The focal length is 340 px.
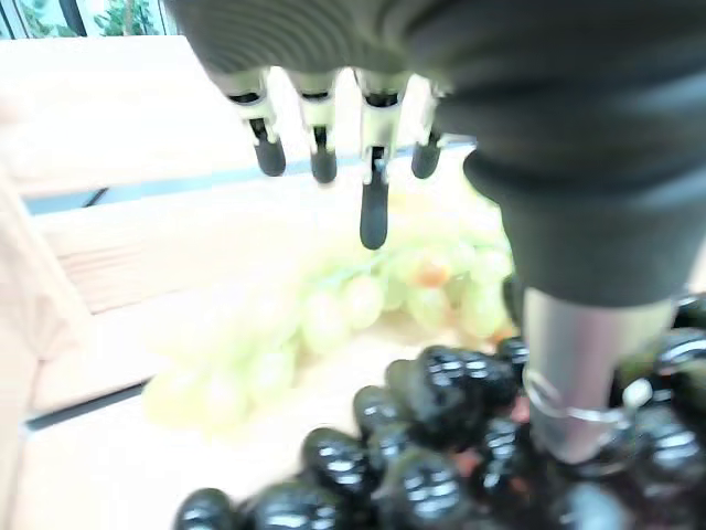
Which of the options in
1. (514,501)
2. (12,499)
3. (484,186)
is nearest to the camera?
(484,186)

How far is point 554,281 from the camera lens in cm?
6.4

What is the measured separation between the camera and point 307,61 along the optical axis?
2.78 inches

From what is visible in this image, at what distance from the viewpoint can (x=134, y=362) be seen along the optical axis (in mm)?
179

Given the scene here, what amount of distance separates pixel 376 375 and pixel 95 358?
0.148 meters

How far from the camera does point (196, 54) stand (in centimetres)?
7.6

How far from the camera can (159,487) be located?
5.32 inches

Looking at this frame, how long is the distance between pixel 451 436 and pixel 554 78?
0.095 meters

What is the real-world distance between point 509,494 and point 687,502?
0.039 m

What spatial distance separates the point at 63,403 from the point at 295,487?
0.449 feet

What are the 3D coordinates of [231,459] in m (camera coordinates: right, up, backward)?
(-0.053, -0.072, -0.141)

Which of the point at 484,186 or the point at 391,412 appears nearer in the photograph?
the point at 484,186

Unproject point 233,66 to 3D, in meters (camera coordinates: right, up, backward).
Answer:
(-0.028, 0.048, -0.076)

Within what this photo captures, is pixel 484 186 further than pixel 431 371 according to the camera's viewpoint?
No

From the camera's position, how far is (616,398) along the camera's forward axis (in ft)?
0.240

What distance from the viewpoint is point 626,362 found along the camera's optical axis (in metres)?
0.068

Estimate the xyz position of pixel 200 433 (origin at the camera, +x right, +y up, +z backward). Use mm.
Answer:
(-68, -63, -147)

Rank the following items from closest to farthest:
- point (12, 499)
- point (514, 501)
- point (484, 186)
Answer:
point (484, 186), point (514, 501), point (12, 499)

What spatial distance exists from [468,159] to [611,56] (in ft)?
0.081

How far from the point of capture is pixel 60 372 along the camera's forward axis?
0.174m

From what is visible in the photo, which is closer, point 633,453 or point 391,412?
point 633,453

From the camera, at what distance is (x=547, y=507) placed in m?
0.084

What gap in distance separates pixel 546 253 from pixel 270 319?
0.388ft
